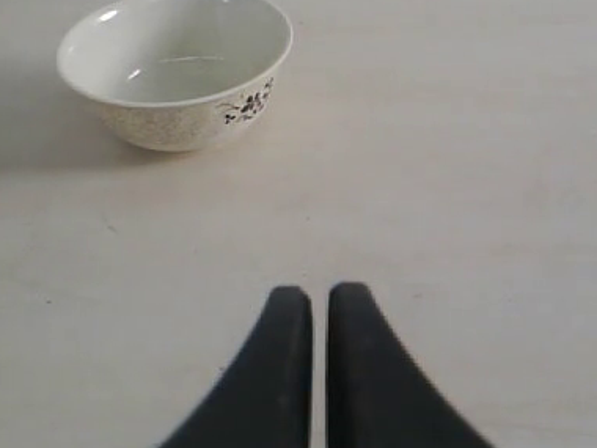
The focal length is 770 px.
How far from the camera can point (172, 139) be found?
395 mm

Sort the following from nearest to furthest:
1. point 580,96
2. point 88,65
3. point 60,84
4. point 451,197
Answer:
point 451,197, point 88,65, point 580,96, point 60,84

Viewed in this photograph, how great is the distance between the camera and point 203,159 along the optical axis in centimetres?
42.2

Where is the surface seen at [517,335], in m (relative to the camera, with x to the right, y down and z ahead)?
(0.091, 0.046, 0.328)

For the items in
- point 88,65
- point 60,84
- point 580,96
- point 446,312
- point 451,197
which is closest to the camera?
point 446,312

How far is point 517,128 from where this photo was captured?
433mm

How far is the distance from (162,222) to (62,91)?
0.477ft

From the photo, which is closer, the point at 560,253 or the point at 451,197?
the point at 560,253

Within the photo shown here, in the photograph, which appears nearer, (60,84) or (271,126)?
(271,126)

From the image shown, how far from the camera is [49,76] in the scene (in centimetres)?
49.1

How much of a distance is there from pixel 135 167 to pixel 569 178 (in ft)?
0.75

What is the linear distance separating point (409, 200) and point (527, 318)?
0.09 m

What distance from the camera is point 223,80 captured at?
459 millimetres

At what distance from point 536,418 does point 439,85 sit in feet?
0.75

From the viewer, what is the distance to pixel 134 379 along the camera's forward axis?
32.0 centimetres

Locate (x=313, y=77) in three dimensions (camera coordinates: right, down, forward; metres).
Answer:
(0.009, -0.091, 0.479)

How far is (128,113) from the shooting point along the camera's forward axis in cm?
37.6

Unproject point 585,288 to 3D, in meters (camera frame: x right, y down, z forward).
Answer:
(0.126, 0.028, 0.344)

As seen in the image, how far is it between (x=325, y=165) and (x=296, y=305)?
0.31 metres

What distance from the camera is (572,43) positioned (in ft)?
1.64

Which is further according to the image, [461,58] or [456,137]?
[461,58]

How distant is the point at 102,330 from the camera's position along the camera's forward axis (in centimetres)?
33.8

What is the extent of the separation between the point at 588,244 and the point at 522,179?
0.168 ft
